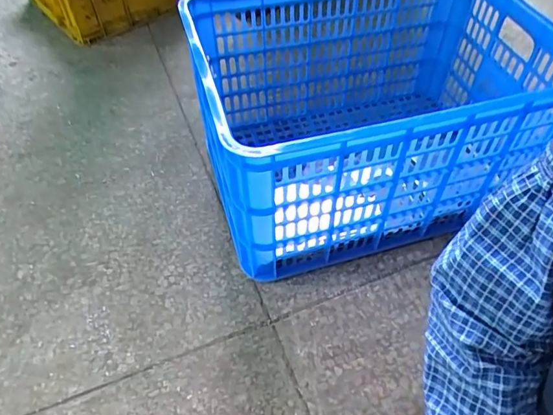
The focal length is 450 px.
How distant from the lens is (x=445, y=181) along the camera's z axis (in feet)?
1.903

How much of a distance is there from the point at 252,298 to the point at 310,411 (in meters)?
0.165

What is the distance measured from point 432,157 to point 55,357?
53.0 centimetres

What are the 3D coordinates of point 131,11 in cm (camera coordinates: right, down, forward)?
(-34.6, -47.2, 108.3)

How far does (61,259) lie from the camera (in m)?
0.668

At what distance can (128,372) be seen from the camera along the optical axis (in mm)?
565

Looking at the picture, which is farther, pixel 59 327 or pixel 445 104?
pixel 445 104

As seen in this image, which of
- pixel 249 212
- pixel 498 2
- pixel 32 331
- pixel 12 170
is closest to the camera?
pixel 249 212

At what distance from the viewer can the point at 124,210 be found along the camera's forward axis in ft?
2.369

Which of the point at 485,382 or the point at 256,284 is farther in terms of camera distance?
the point at 256,284

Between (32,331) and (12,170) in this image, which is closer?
(32,331)

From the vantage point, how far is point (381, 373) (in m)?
0.555

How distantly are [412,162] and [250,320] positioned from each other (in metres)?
0.294

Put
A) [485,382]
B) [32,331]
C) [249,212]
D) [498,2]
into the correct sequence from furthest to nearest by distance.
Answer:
[498,2] > [32,331] > [249,212] > [485,382]

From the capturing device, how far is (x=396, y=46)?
31.28 inches

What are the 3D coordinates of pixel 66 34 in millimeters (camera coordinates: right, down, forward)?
(-480, -396, 1042)

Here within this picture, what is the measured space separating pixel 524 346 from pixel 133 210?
0.586 metres

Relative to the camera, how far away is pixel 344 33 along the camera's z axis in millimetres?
747

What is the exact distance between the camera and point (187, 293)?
2.057 ft

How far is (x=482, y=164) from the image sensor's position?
57.2 centimetres

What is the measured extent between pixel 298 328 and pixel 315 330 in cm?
2.3

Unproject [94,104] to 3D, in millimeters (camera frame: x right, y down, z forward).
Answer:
(-357, -203, 893)

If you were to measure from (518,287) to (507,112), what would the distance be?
11.25 inches
